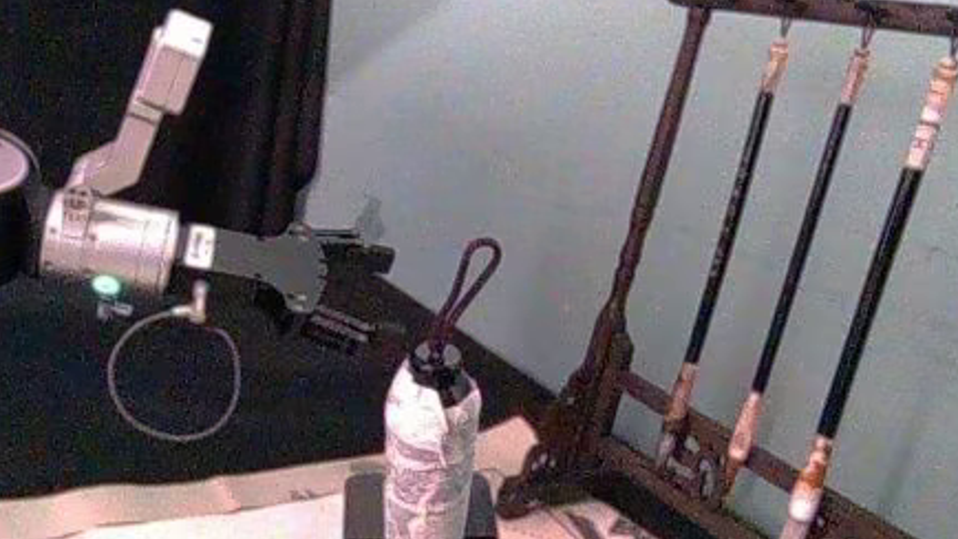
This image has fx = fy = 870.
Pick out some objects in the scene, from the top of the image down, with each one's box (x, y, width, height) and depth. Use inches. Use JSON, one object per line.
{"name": "black calligraphy brush", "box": [656, 20, 132, 451], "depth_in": 19.4}
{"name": "black calligraphy brush", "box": [722, 24, 152, 473], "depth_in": 18.1}

